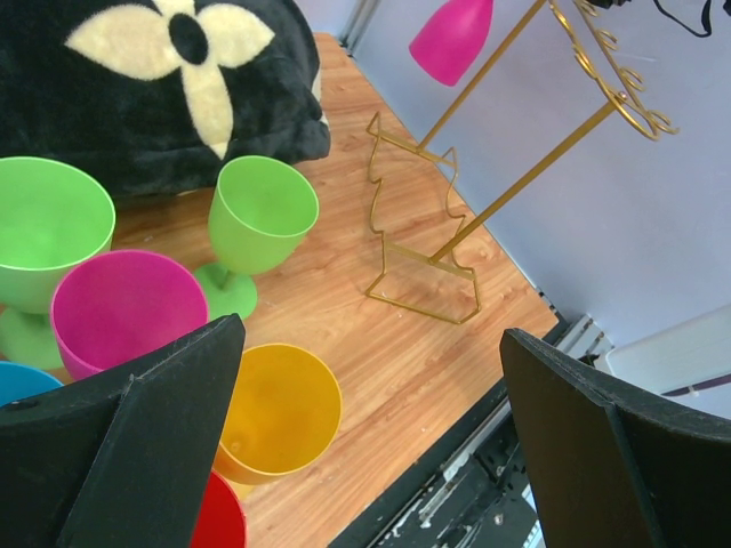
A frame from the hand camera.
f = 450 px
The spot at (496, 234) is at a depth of 88 centimetres.
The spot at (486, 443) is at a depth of 54 centimetres.
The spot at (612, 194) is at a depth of 71 centimetres.
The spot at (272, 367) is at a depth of 32 centimetres.
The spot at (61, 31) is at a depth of 29 centimetres.
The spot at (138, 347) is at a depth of 35 centimetres.
